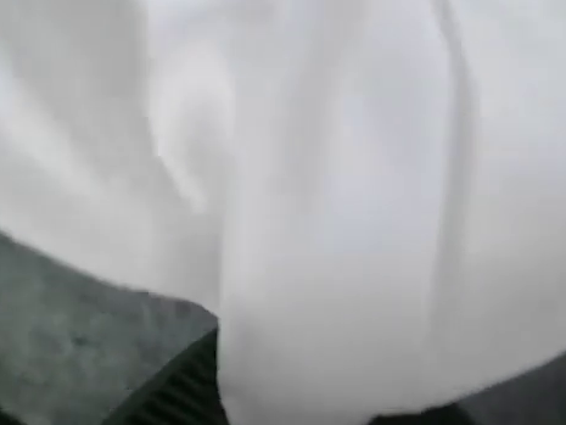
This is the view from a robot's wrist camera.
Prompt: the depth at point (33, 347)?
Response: 18.8 cm.

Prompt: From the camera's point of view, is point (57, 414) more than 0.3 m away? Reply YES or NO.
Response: NO.

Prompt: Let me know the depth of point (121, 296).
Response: 15.4 cm.

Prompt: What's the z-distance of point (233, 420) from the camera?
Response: 10.5 cm.

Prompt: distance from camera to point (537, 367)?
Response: 11.9 cm.

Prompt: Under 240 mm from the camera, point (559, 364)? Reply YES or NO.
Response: YES.

